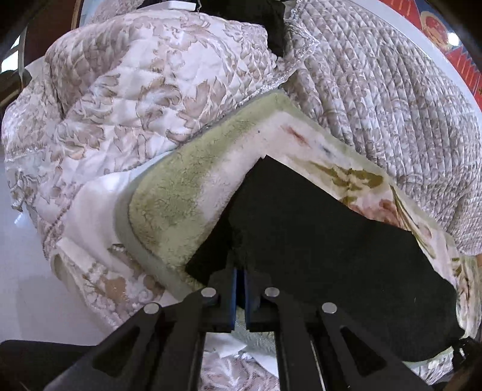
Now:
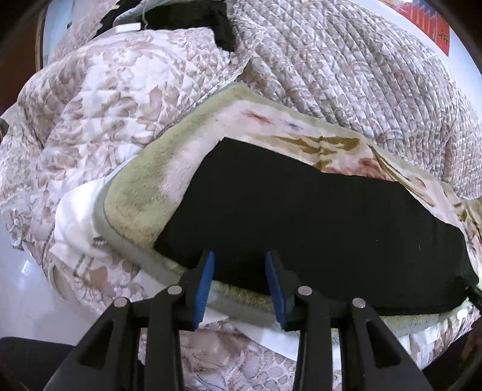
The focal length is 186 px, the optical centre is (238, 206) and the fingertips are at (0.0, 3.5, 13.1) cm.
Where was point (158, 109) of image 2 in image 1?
[202, 105]
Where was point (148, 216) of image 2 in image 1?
[180, 233]
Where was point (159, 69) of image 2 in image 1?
[212, 62]
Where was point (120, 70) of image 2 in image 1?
[171, 52]
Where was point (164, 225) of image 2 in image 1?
[196, 247]
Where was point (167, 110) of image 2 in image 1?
[210, 108]
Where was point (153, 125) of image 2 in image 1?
[193, 122]
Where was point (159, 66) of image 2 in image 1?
[212, 58]
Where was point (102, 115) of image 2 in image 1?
[139, 98]
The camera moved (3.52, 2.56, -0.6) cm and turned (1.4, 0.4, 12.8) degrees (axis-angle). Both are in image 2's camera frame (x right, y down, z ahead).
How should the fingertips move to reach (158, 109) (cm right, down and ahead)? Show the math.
In image 1: (202, 105)
Lens distortion: too large to triangulate
Depth by eye ≈ 20.4 cm
Right of the camera ≈ -10.5 cm
Down from the camera ≈ -12.9 cm
Offset = (right, down, depth) - fingertips = (-10.5, -12.9, 20.4) - (0.0, 3.5, 13.1) = (-10.5, -16.4, 7.3) cm
Between the fingers? no
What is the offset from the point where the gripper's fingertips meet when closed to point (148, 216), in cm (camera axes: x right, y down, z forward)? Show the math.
In image 1: (180, 233)
Lens distortion: too large to triangulate
Depth by eye ≈ 14.2 cm
Right of the camera ≈ -7.4 cm
Down from the camera ≈ 0.8 cm
Offset = (right, down, depth) - fingertips = (-7.4, 0.8, 14.2) - (0.0, 3.5, 13.1) = (-7.4, -2.7, 1.1) cm
Between the fingers? no
